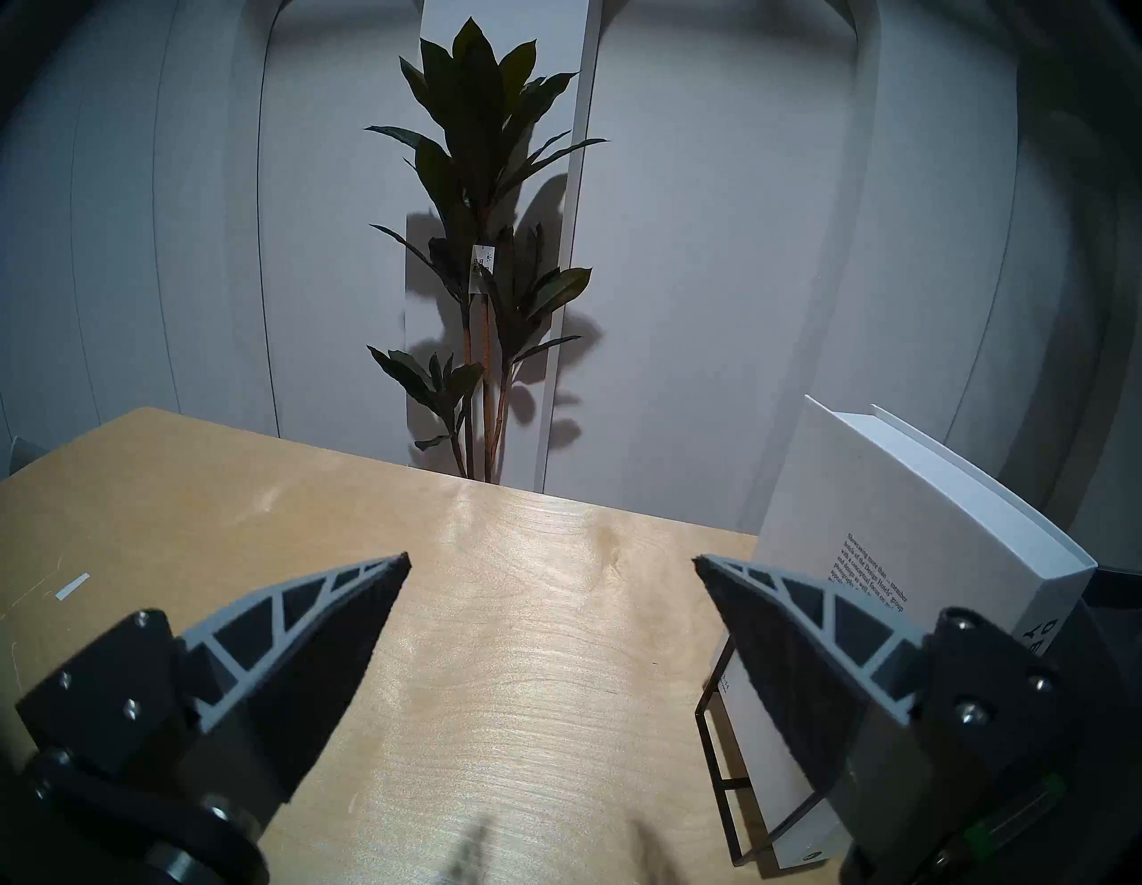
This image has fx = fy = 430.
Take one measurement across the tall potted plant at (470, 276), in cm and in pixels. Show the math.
True size: about 98.9 cm
Edge pixels: (452, 444), (494, 55)
Size in the image = sqrt((494 - 452)^2 + (444 - 55)^2) = 391 px
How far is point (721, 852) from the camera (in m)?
0.223
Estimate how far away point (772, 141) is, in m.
1.157
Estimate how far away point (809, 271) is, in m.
1.274
